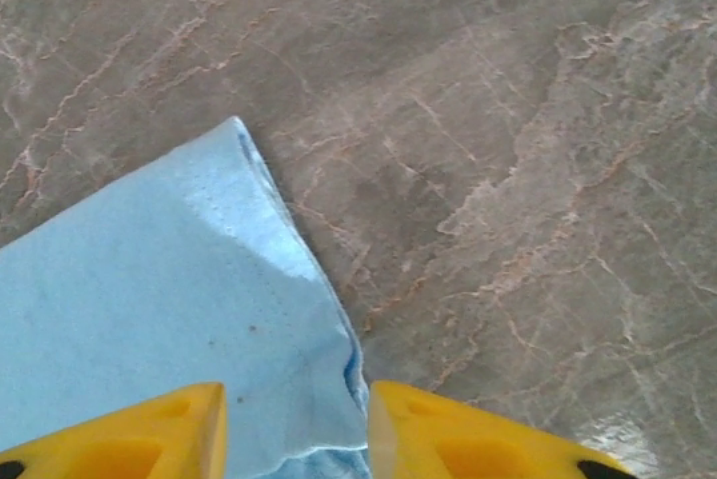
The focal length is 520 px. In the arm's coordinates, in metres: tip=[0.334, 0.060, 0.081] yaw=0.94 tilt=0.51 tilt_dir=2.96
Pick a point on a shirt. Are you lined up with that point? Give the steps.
Shirt: pixel (104, 334)
Spot straight below the gripper: (347, 327)
Error right in the picture ≈ -0.080 m
Error up in the picture ≈ -0.005 m
Picture right, in the arm's axes = (cos(yaw), sin(yaw)) = (cos(0.94), sin(0.94)) = (0.590, 0.808)
Picture up, in the arm's axes = (-sin(yaw), cos(yaw)) = (-0.808, 0.590)
Move = error right × picture right + error up × picture up = -0.080 × (0.590, 0.808) + (-0.005) × (-0.808, 0.590) = (-0.043, -0.068) m
Target = tip + move = (0.334, 0.060) + (-0.043, -0.068) = (0.291, -0.008) m
Distance to move = √((-0.043)² + (-0.068)²) = 0.080 m
Lined up (within 0.02 m)? 0.080 ≥ 0.02, so no
